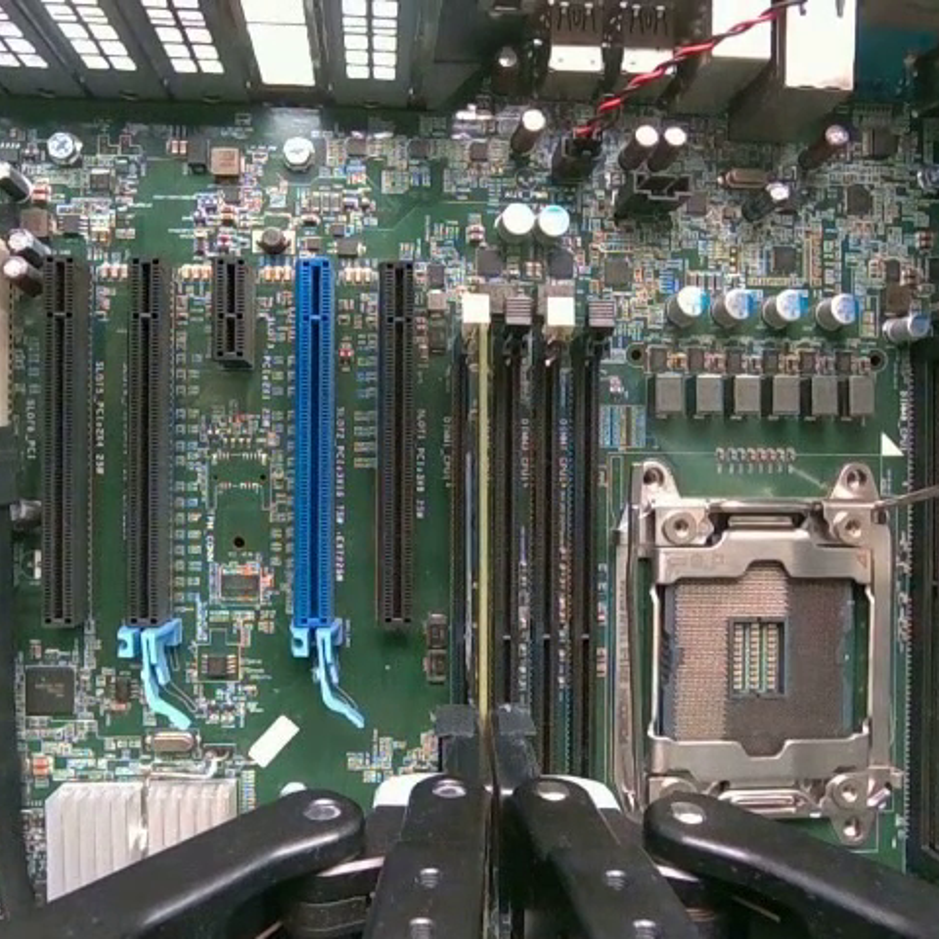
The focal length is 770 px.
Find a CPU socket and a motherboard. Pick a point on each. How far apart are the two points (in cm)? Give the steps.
CPU socket: pixel (752, 601), depth ≈ 20.2 cm
Motherboard: pixel (407, 411), depth ≈ 19.6 cm
Difference in the image plane ≈ 10.3 cm
Depth difference = 20.2 - 19.6 = 0.6 cm
Straight-line distance = √(difference in the image plane² + depth difference²) = √(10.3² + 0.6²) = 10.3 cm
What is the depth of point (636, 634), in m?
0.201
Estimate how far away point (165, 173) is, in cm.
19.5
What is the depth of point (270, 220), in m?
0.197
